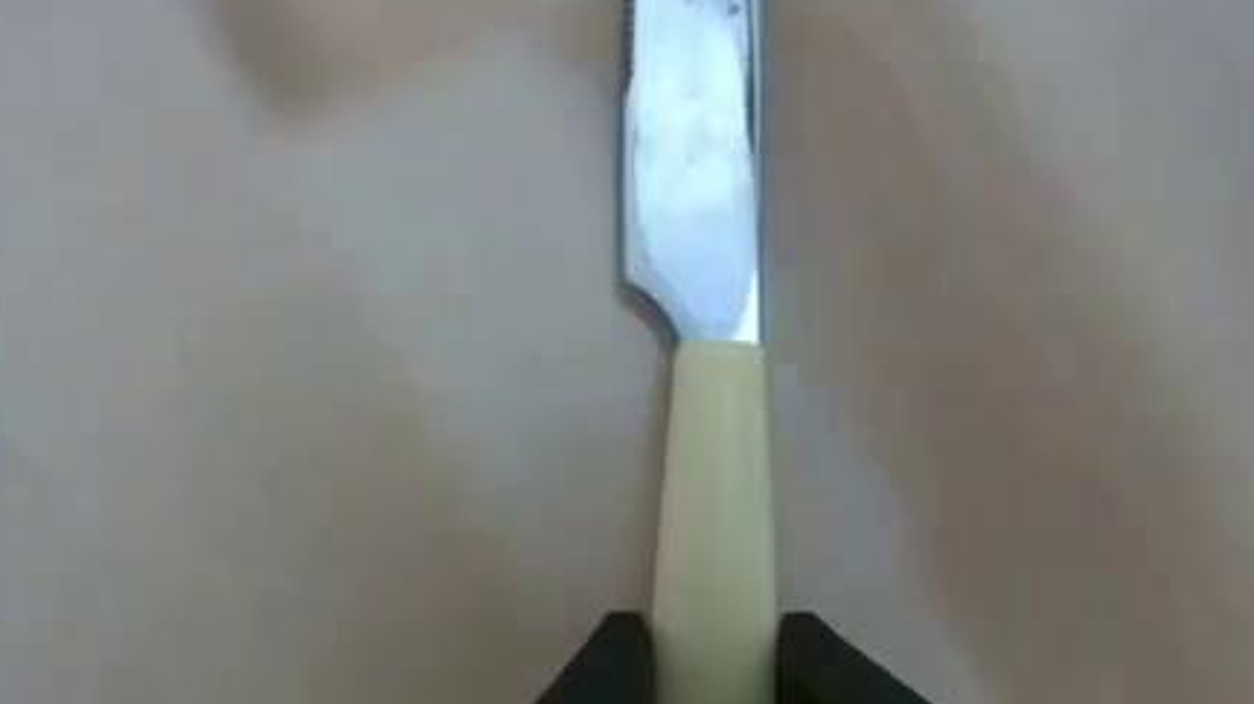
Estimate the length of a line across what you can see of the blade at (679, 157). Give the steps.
Actual size ≈ 1.5 cm
Opposite edges: (624, 157), (757, 157)
Apparent size = 757 − 624 = 133 px
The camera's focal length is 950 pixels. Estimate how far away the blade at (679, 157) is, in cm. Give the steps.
Depth = focal length × actual size ÷ apparent size = 950 × 1.5 ÷ 133 = 10.7 cm
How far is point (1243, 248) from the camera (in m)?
0.119
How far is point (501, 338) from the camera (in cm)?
10.8
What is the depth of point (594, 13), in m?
0.110
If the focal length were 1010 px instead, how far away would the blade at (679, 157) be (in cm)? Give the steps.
Depth = focal length × actual size ÷ apparent size = 1010 × 1.5 ÷ 133 = 11.4 cm
